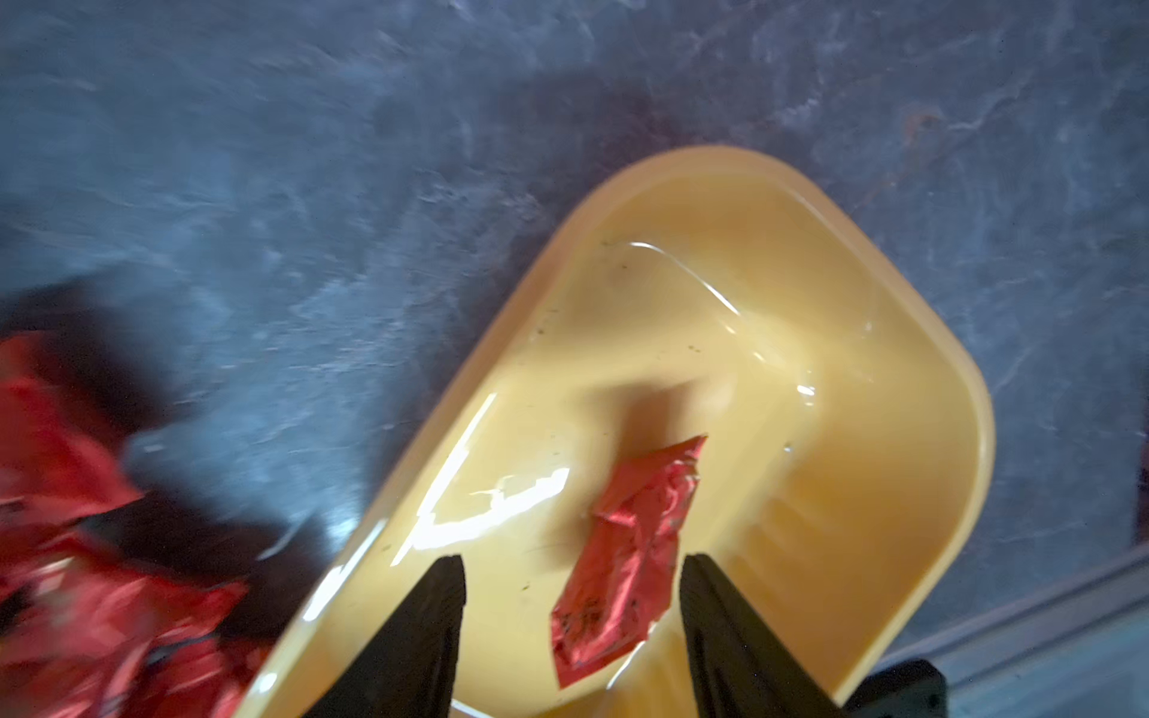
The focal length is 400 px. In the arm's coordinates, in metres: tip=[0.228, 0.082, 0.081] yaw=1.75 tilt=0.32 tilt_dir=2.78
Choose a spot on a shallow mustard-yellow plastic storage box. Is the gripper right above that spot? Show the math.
Shallow mustard-yellow plastic storage box: at (870, 349)
Spot straight below the gripper: (539, 446)
Offset right in the picture ≈ 0.112 m
Offset up in the picture ≈ 0.044 m
Picture right, in the arm's axes = (cos(yaw), sin(yaw)) = (cos(1.75), sin(1.75)) = (-0.178, 0.984)
Picture up, in the arm's axes = (-sin(yaw), cos(yaw)) = (-0.984, -0.178)
Move = offset right × picture right + offset up × picture up = 0.112 × (-0.178, 0.984) + 0.044 × (-0.984, -0.178) = (-0.063, 0.102) m
Target = tip + move = (0.228, 0.082) + (-0.063, 0.102) = (0.165, 0.184) m
Length of the move = √((-0.063)² + 0.102²) = 0.120 m
Lined up (within 0.02 m)? 0.120 ≥ 0.02, so no
